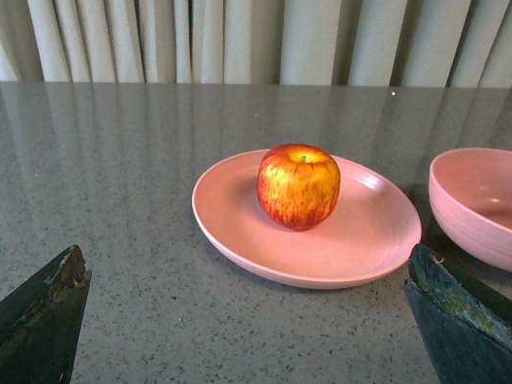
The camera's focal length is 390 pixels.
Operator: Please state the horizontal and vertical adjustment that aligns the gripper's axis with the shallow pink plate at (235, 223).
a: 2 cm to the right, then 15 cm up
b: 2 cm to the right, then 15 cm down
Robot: b
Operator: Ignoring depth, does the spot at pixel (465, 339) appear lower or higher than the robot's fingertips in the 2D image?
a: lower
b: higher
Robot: a
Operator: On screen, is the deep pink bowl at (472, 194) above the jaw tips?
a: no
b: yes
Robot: b
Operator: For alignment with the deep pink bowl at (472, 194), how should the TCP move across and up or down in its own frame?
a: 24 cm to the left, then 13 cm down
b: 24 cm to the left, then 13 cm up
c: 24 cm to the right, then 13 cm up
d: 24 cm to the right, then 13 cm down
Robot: d
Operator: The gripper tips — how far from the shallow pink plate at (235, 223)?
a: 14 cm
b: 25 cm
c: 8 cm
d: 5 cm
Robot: b
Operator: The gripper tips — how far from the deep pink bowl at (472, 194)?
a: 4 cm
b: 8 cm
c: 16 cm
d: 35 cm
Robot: d
